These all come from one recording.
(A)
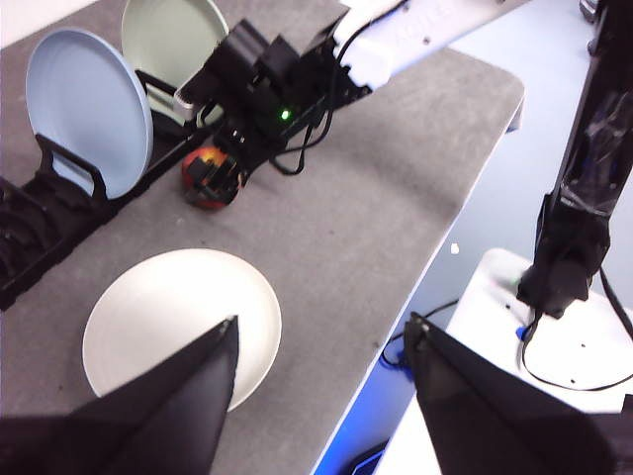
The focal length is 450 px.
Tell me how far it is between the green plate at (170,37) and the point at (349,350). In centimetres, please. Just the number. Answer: 48.8
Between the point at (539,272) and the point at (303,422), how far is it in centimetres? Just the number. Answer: 30.8
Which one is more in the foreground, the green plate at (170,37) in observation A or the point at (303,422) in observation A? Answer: point at (303,422) in observation A
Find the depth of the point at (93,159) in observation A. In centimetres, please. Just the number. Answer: 56.8
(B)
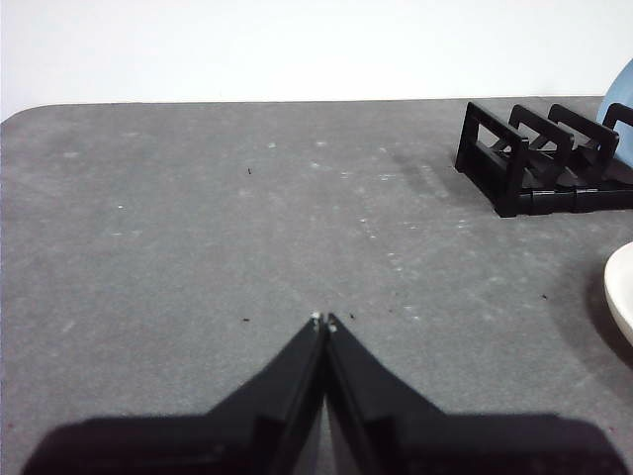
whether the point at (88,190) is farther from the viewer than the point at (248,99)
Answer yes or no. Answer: No.
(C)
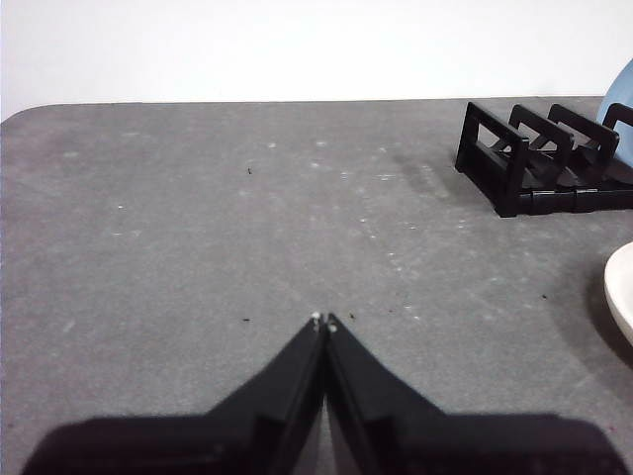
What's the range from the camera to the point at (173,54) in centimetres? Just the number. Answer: 70.2
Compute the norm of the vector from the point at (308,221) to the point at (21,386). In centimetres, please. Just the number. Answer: 25.0
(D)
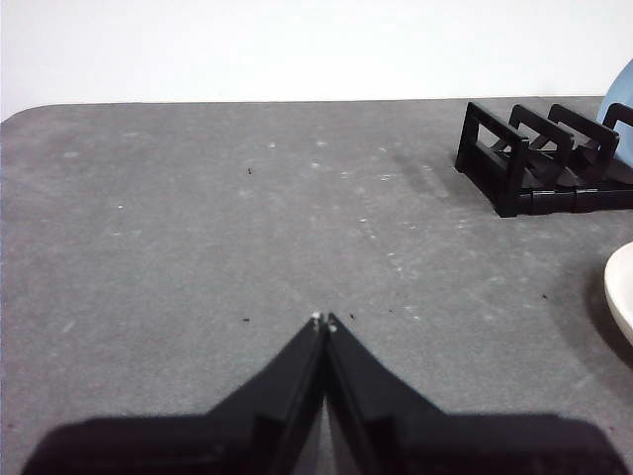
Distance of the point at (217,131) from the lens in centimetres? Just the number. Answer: 62.4
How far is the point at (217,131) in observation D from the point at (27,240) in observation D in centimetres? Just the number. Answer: 30.5
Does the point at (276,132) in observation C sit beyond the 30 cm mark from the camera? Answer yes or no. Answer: Yes.
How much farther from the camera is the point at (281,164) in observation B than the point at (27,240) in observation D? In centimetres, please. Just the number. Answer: 15.4
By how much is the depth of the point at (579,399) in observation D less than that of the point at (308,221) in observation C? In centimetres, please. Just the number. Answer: 16.4
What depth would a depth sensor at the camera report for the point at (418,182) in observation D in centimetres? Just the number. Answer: 50.5
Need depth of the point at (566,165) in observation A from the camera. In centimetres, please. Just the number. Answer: 43.0
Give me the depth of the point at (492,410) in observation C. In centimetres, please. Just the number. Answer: 25.2
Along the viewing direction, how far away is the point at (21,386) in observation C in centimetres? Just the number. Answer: 25.7
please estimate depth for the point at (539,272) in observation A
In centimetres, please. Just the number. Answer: 51.0
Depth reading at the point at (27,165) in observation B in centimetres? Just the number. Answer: 50.6
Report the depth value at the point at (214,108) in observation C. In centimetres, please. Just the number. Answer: 71.4
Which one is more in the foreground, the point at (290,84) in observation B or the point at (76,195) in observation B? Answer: point at (76,195) in observation B
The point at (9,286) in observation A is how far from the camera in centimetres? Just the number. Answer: 49.7
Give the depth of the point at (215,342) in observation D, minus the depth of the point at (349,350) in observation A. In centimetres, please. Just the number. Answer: -21.6
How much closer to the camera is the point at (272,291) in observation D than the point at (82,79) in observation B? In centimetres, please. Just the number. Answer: 36.6
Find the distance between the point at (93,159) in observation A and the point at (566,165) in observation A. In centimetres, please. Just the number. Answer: 53.9
